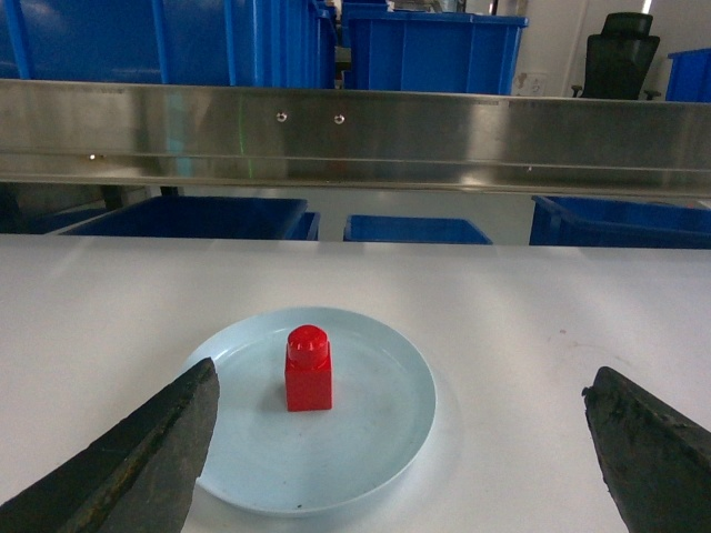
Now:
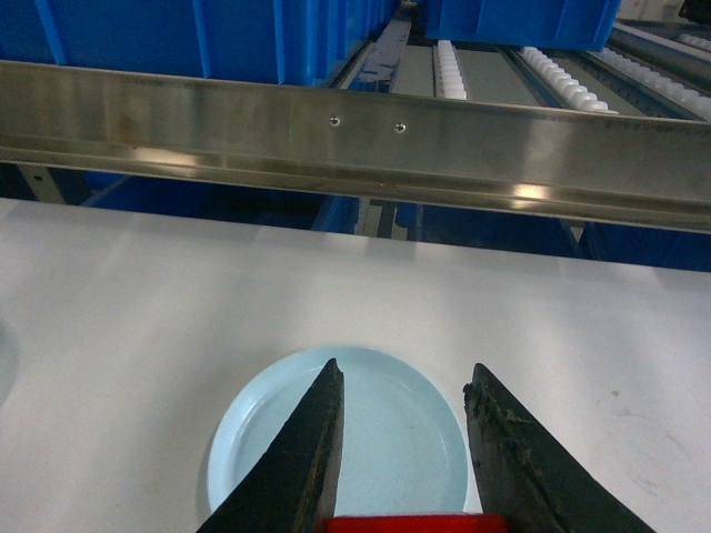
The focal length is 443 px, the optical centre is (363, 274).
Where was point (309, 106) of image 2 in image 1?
[257, 104]
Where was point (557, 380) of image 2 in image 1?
[508, 327]
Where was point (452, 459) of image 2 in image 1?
[419, 386]
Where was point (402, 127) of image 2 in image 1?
[342, 118]
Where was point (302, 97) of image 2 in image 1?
[251, 96]
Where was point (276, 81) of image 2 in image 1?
[227, 84]
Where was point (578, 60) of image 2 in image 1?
hidden
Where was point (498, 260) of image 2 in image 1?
[441, 249]
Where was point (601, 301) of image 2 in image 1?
[537, 271]
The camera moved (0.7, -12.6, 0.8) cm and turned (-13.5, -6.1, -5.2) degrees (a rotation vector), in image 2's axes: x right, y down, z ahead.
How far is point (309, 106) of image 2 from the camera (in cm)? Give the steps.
In image 1: (257, 104)
Lens distortion: small
With the camera's turn undone = (257, 104) rotated by (13.5, 6.1, 5.2) degrees = (318, -34)
Disparity in y = -34 - 106 = -140 px
Pixels from centre = -34 - 274 = -308 px
Depth = (focal length × move down - pixels from centre × move ahead) / disparity = (443 × (-12.6) - (-308) × 0.8) / (-140) = (-5581.8 - (-246.4)) / (-140) = -5335.4 / (-140) = 38.1 cm
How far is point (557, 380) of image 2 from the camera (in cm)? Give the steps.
In image 1: (508, 327)
Lens distortion: small
With the camera's turn undone = (508, 327) rotated by (13.5, 6.1, 5.2) degrees = (561, 238)
Disparity in y = 238 - 380 = -142 px
Pixels from centre = 238 - 274 = -36 px
Depth = (focal length × move down - pixels from centre × move ahead) / disparity = (443 × (-12.6) - (-36) × 0.8) / (-142) = (-5581.8 - (-28.8)) / (-142) = -5553 / (-142) = 39.1 cm
